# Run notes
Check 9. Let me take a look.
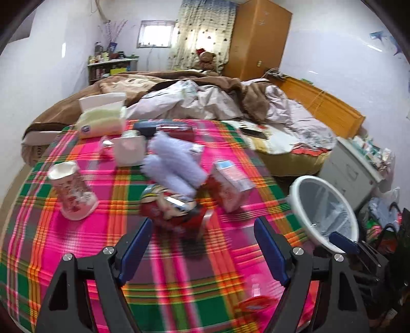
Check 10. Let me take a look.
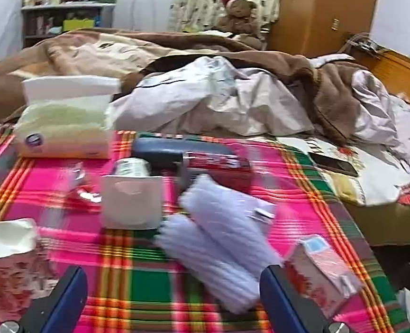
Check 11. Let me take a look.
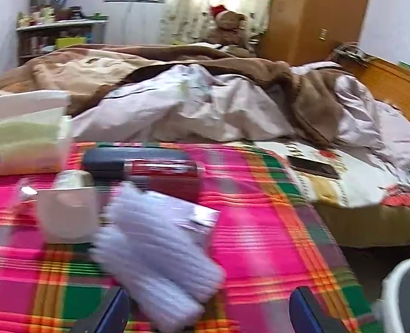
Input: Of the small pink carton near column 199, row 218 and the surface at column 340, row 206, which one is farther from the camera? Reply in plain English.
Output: Of the surface at column 340, row 206 and the small pink carton near column 199, row 218, the more remote from the camera is the surface at column 340, row 206.
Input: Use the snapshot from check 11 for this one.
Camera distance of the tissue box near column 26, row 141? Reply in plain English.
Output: In camera coordinates, the tissue box near column 26, row 141 has a depth of 12.5 inches.
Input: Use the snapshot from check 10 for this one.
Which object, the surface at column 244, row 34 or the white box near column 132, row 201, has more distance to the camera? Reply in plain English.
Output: Measured from the camera, the farther of the surface at column 244, row 34 and the white box near column 132, row 201 is the surface at column 244, row 34.
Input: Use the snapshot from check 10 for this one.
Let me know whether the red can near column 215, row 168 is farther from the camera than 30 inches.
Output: Nope
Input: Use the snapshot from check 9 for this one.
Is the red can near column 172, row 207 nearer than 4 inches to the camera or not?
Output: Nope
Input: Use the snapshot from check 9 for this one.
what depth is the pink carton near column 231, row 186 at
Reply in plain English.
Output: The scene depth at the pink carton near column 231, row 186 is 9.0 inches.
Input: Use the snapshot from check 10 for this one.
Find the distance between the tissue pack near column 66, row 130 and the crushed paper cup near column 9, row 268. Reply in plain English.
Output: The distance from the tissue pack near column 66, row 130 to the crushed paper cup near column 9, row 268 is 9.5 inches.
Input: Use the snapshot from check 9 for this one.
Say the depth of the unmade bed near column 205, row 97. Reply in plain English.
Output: Judging by eye, the unmade bed near column 205, row 97 is 29.4 inches from the camera.
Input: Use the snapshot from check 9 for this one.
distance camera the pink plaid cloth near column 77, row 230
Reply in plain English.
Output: Measured from the camera, the pink plaid cloth near column 77, row 230 is 6.6 inches away.
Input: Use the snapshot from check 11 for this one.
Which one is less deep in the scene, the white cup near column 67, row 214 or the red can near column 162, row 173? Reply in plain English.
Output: From the camera's viewpoint, the closer of the white cup near column 67, row 214 and the red can near column 162, row 173 is the white cup.
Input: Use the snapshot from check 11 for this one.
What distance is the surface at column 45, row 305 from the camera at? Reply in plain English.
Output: In camera coordinates, the surface at column 45, row 305 has a depth of 7.2 inches.
